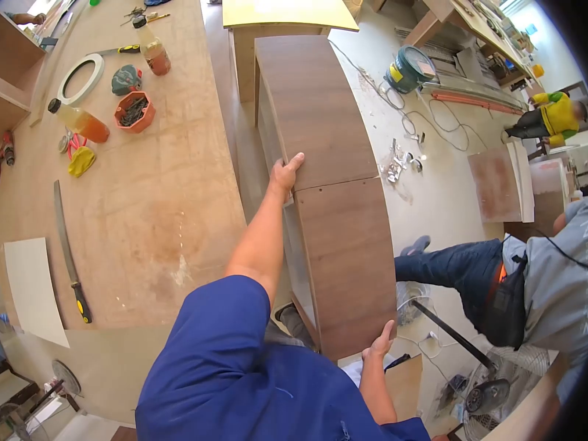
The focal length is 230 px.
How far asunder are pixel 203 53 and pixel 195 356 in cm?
66.3

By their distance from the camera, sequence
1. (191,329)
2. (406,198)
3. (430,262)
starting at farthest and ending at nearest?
(406,198) > (430,262) > (191,329)

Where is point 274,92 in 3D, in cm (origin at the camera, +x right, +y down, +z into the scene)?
(-4.4, -33.4, 52.2)

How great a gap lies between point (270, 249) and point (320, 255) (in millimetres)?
205

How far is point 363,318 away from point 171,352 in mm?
499

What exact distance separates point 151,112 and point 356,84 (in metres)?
1.45

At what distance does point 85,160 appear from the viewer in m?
0.38

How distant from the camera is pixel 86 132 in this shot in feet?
1.03

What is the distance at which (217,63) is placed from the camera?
1.18 metres

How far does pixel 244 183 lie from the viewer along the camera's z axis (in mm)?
1274

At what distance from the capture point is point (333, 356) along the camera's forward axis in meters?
0.55

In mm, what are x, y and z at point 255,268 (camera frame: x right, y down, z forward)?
(-59, 74, 341)

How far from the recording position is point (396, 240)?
1.33 m

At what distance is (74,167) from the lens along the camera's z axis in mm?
370

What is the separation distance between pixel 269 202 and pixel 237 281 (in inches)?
8.08

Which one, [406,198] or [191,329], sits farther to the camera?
[406,198]

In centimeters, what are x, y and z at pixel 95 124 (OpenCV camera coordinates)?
(-45.0, -23.0, 33.6)

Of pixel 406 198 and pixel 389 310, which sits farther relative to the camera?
pixel 406 198

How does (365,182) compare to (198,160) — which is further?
(365,182)

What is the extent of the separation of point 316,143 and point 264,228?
0.911 ft

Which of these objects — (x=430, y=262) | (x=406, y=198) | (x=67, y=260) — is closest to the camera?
(x=67, y=260)

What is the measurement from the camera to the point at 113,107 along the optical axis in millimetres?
402

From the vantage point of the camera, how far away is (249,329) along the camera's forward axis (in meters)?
0.23
